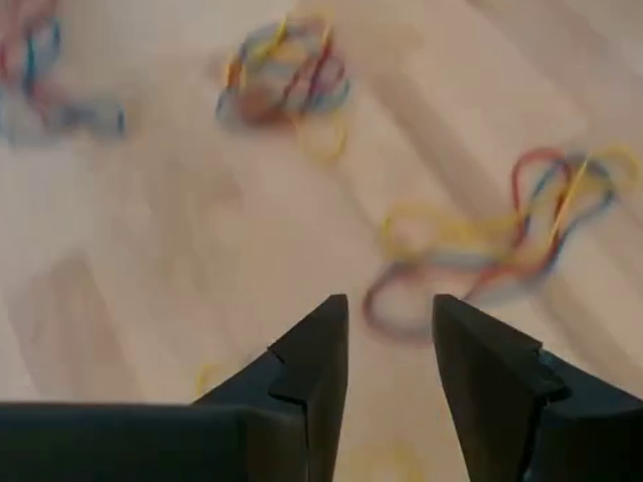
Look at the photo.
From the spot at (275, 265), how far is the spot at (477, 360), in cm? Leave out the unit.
16.5
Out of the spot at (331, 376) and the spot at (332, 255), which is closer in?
spot at (331, 376)
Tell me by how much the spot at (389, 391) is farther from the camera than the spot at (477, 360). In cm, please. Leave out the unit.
12.6
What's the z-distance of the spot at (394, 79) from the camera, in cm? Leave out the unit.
26.3
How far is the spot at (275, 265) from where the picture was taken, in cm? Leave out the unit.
23.3
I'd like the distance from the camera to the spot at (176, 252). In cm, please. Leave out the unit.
24.4
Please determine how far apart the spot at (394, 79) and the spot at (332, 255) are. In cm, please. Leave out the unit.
11.7
